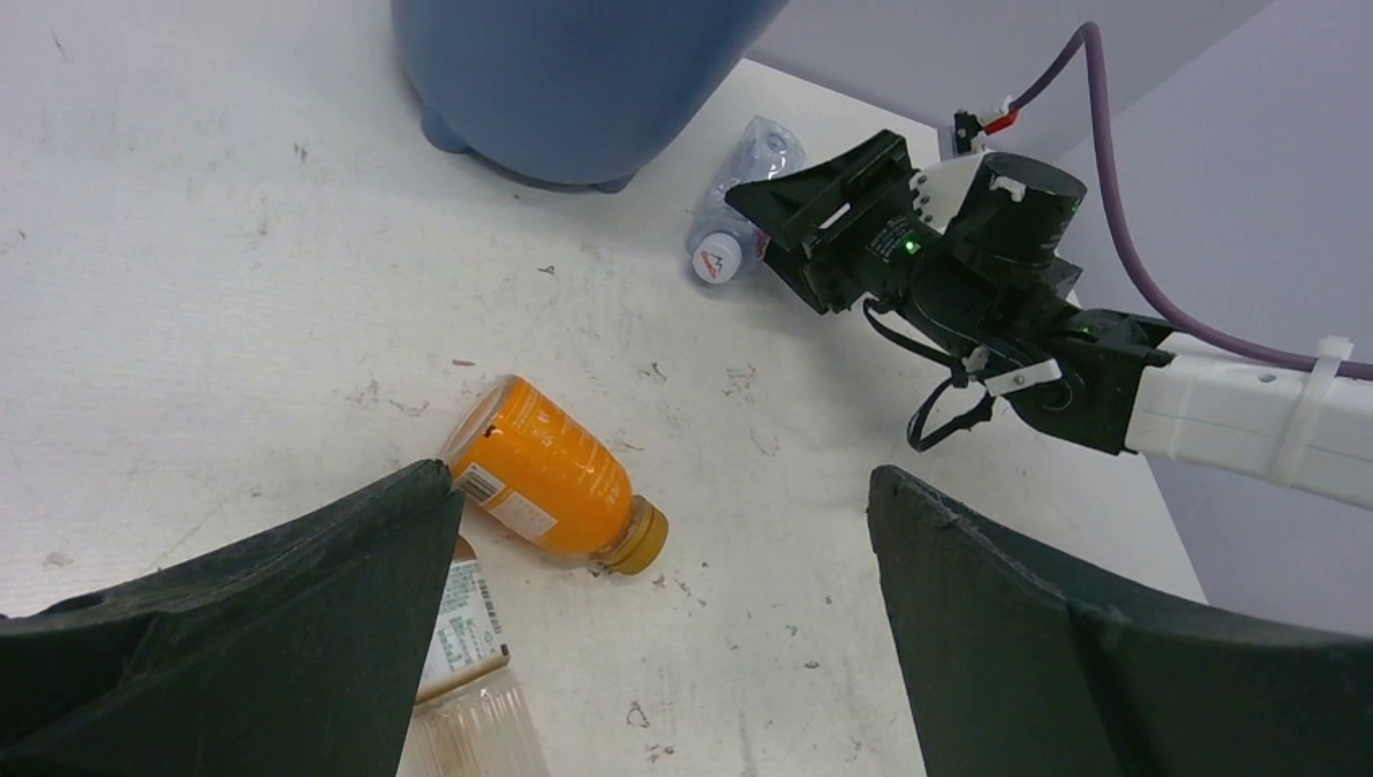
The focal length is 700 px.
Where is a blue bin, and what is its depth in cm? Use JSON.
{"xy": [564, 84], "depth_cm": 38.1}
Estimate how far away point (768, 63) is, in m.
0.687
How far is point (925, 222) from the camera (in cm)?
43.0
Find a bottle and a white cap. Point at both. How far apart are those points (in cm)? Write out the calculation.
Bottle: pixel (536, 470), depth ~ 32.9 cm
White cap: pixel (718, 258), depth ~ 49.2 cm
Difference across the image ~ 16.2 cm
Depth difference = 49.2 - 32.9 = 16.3 cm
Straight-line distance = sqrt(difference across the image**2 + depth difference**2) = sqrt(16.2**2 + 16.3**2) = 23.0 cm
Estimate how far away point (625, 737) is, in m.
0.358
